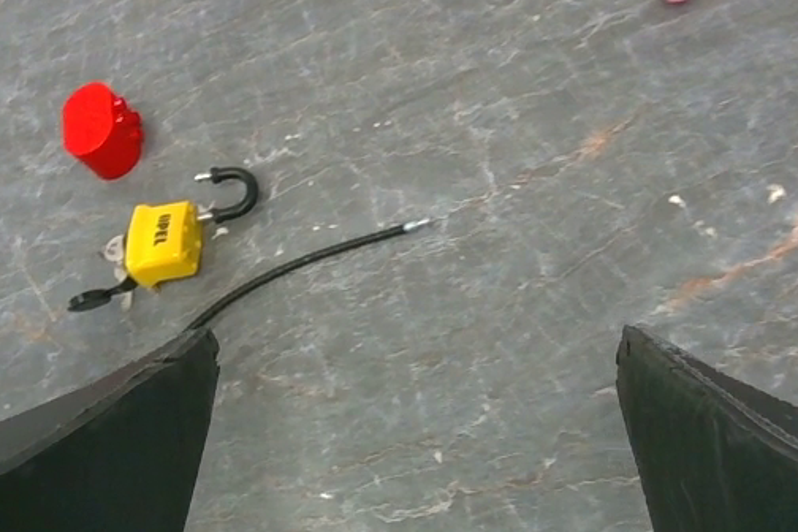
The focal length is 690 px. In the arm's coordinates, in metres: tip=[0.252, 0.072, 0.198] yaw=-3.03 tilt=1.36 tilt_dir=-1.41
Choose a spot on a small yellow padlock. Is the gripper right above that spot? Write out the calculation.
Small yellow padlock: at (165, 231)
Where the gripper would land: (531, 484)
Error right in the image: about -0.200 m
Error up in the image: about 0.148 m
Image right, in the arm's axes = (cos(yaw), sin(yaw)) = (cos(-3.03), sin(-3.03)) = (-0.994, -0.111)
Image up, in the arm's axes = (-sin(yaw), cos(yaw)) = (0.111, -0.994)
Move = error right * image right + error up * image up = -0.200 * (-0.994, -0.111) + 0.148 * (0.111, -0.994) = (0.215, -0.125) m
Goal = tip + move = (0.252, 0.072) + (0.215, -0.125) = (0.467, -0.053) m
Length of the move = sqrt(0.215^2 + (-0.125)^2) = 0.249 m
Lined up (within 0.02 m)? 0.249 >= 0.02, so no
